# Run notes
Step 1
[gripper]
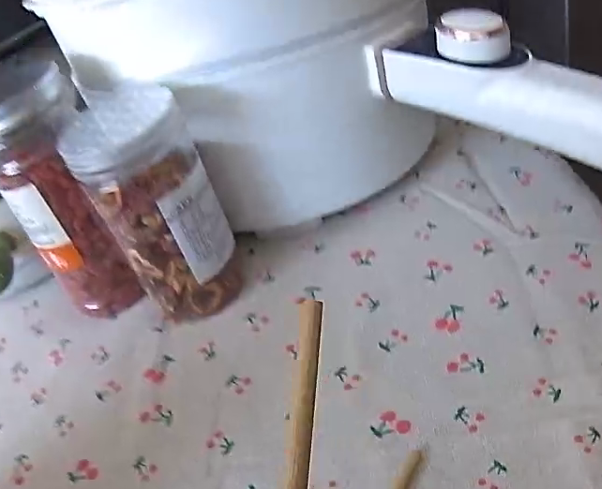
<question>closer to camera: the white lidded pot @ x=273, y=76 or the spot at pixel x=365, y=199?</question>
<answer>the white lidded pot @ x=273, y=76</answer>
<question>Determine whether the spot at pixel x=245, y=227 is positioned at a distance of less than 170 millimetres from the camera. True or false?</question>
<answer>false</answer>
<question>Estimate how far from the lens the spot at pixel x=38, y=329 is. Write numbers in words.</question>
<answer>three hundred thirty-nine millimetres</answer>
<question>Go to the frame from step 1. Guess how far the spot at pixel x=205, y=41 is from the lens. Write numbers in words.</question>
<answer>two hundred fifty-five millimetres</answer>
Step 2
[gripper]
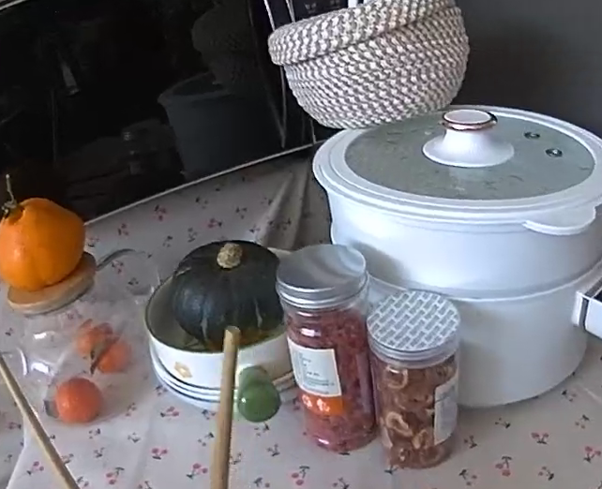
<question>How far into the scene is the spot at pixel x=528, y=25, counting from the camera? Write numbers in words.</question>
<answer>six hundred ten millimetres</answer>
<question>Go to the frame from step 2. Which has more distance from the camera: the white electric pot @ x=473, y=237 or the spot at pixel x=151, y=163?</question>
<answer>the spot at pixel x=151, y=163</answer>
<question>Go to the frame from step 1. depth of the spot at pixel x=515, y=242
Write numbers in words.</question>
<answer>three hundred six millimetres</answer>
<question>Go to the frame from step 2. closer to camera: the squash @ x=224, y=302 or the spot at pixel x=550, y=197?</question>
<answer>the spot at pixel x=550, y=197</answer>
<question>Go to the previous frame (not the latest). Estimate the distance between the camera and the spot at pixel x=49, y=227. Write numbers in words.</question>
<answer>two hundred eighty-six millimetres</answer>
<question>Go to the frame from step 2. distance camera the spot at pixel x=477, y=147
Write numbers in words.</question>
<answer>four hundred one millimetres</answer>
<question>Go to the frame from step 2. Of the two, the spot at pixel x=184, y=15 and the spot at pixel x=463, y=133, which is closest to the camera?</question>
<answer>the spot at pixel x=463, y=133</answer>
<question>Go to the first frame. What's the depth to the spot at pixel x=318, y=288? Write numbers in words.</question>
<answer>three hundred eleven millimetres</answer>
